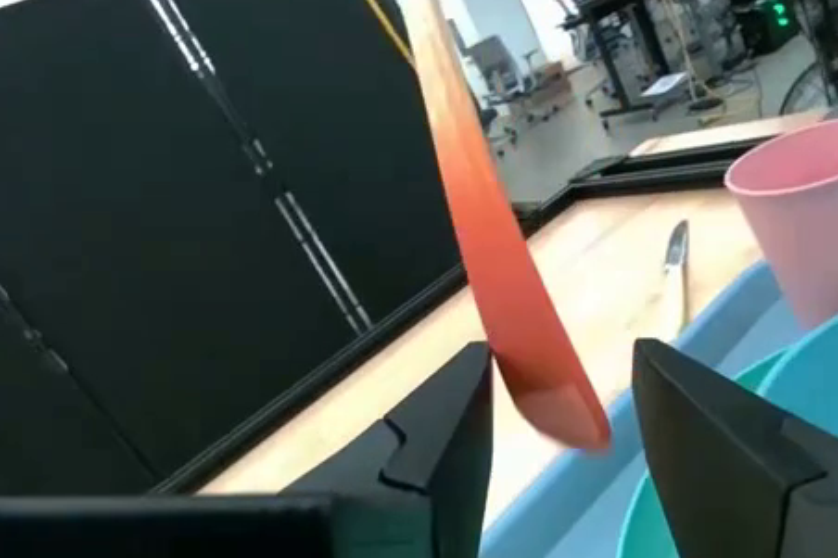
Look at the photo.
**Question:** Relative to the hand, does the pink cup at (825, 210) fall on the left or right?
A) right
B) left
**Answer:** A)

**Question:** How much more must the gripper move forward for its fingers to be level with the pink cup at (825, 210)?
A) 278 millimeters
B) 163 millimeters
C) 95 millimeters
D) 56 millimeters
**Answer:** B)

